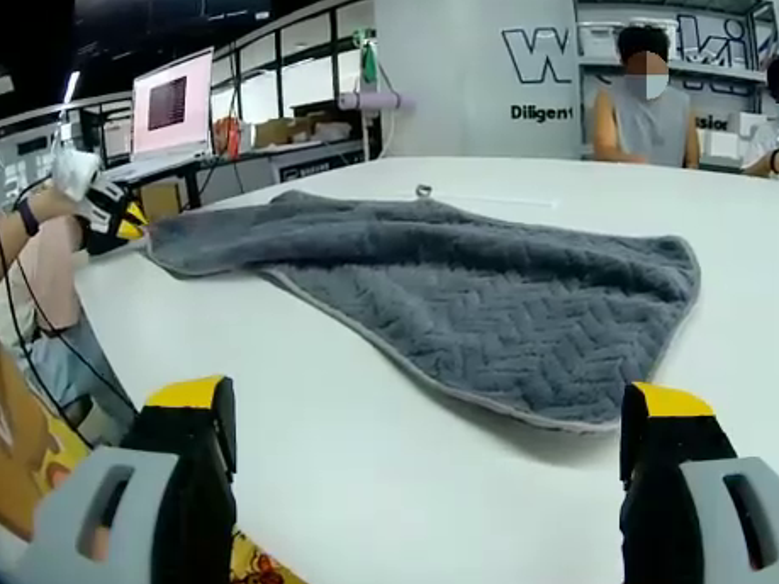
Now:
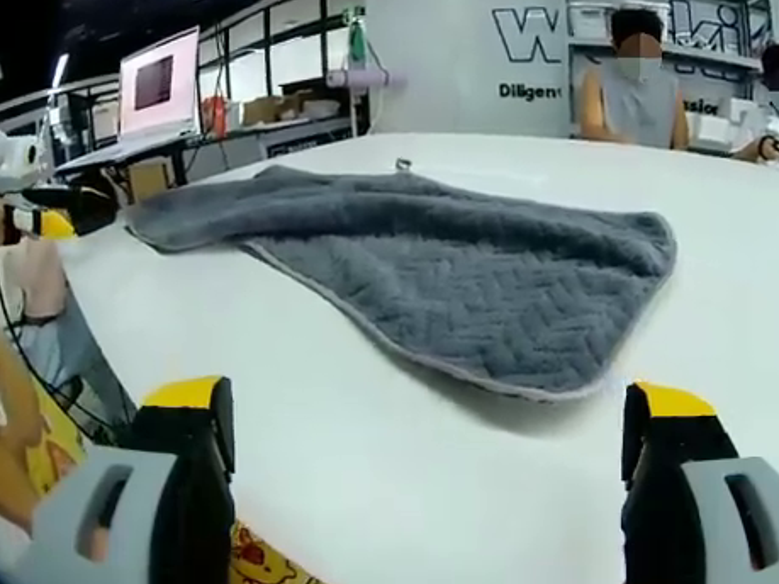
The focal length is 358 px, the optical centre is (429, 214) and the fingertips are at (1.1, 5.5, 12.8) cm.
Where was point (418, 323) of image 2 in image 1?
[455, 358]
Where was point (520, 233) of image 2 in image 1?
[547, 263]
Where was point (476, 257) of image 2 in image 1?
[504, 287]
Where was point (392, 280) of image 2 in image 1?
[423, 313]
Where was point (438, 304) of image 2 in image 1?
[471, 337]
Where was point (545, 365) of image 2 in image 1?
[581, 396]
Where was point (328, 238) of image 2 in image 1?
[351, 267]
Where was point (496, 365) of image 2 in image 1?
[534, 398]
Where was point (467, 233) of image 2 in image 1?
[495, 263]
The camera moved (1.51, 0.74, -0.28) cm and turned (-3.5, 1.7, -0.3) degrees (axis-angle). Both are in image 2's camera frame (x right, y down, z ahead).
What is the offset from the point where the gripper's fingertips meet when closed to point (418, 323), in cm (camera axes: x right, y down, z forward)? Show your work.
In image 1: (455, 358)
Lens distortion: too large to triangulate
Depth by eye ≈ 21.8 cm
Right of the camera ≈ -0.7 cm
Down from the camera ≈ 6.9 cm
From the fingertips = (right, down, depth) - fingertips = (-0.7, 6.9, 21.8) - (1.1, 5.5, 12.8) = (-1.8, 1.4, 9.0) cm
Between the fingers? no
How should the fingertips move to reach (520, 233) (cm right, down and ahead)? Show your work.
In image 1: (547, 263)
Lens distortion: too large to triangulate
Depth by eye ≈ 31.8 cm
Right of the camera = (x - centre x) × depth / focal length = (520 - 429) × 31.8 / 358 = 8.1 cm
Down from the camera = (y - centre y) × depth / focal length = (233 - 214) × 31.8 / 358 = 1.7 cm
From the fingertips = (right, down, depth) - fingertips = (8.1, 1.7, 31.8) - (1.1, 5.5, 12.8) = (7.0, -3.8, 19.0) cm
Between the fingers? no
